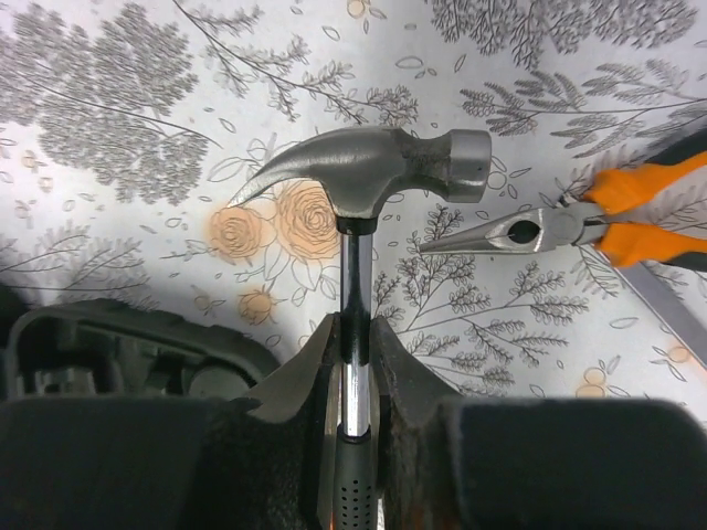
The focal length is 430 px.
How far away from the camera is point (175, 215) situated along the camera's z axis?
21.7cm

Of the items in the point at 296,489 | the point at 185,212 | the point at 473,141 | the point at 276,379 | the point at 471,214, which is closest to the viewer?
the point at 296,489

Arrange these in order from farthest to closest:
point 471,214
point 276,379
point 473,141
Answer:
1. point 471,214
2. point 473,141
3. point 276,379

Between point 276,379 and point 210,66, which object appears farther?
point 210,66

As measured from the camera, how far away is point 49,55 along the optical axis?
8.10 inches

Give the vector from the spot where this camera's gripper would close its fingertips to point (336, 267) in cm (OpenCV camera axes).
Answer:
(-1.0, -2.0, 6.1)

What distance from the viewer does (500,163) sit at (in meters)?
0.19

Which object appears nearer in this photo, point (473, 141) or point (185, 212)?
point (473, 141)

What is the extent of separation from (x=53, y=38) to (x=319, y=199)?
149 millimetres

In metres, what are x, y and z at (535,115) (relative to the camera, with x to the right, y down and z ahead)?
(0.074, -0.065, 0.180)

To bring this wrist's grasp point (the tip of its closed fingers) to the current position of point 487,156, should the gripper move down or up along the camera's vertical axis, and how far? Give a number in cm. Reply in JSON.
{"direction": "up", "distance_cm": 4.8}

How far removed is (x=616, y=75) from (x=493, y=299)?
0.345 ft

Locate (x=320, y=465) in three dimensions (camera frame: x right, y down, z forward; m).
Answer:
(-0.007, 0.035, 0.078)

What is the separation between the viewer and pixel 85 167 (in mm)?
218

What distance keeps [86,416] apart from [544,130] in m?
0.19

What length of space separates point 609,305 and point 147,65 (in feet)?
0.79

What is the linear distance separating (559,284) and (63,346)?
25.2cm

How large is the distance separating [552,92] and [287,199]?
0.12 meters

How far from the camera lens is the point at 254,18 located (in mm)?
187

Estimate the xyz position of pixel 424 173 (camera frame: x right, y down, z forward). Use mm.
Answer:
(18, -26, 118)

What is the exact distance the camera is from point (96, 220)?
0.736 feet

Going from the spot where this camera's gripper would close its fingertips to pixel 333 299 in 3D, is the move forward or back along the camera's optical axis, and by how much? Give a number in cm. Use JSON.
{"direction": "forward", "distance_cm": 6.6}

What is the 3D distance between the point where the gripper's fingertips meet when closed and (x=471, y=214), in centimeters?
8.1

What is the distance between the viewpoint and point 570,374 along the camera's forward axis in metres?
0.21

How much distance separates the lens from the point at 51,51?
0.20m

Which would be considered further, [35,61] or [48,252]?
[48,252]

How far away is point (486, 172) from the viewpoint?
0.364 feet
